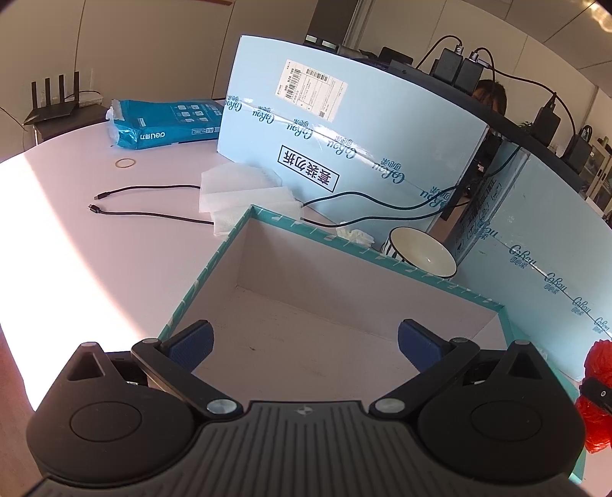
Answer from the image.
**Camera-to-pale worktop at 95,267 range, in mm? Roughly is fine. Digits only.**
282

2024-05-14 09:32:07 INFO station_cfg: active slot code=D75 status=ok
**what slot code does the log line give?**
the log gives the slot code as D75.

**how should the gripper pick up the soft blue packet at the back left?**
gently, with a wide, light grip

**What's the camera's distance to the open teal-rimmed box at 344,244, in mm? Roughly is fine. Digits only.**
266

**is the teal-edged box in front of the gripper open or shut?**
open

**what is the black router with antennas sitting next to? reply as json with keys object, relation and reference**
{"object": "black router", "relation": "next to", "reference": "blue plastic packet"}

